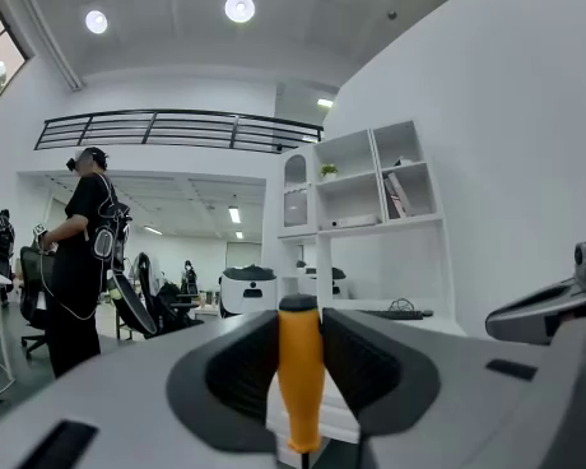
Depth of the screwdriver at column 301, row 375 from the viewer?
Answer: The screwdriver at column 301, row 375 is at a depth of 0.10m.
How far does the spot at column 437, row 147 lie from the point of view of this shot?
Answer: The spot at column 437, row 147 lies at roughly 1.06m from the camera.
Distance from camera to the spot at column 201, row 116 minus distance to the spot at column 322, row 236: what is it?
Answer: From the camera, the spot at column 201, row 116 is more distant than the spot at column 322, row 236 by 1.77m.
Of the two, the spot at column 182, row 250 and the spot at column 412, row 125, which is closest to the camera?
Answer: Comparing the spot at column 182, row 250 with the spot at column 412, row 125, the nearer to the camera is the spot at column 412, row 125.
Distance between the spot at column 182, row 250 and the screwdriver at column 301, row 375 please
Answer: The estimated distance from the screwdriver at column 301, row 375 to the spot at column 182, row 250 is 6.21m.
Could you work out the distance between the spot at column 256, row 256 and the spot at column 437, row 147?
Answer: The distance of the spot at column 256, row 256 from the spot at column 437, row 147 is about 5.40m.
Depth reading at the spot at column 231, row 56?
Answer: From the look of it, the spot at column 231, row 56 is 3.15m from the camera.
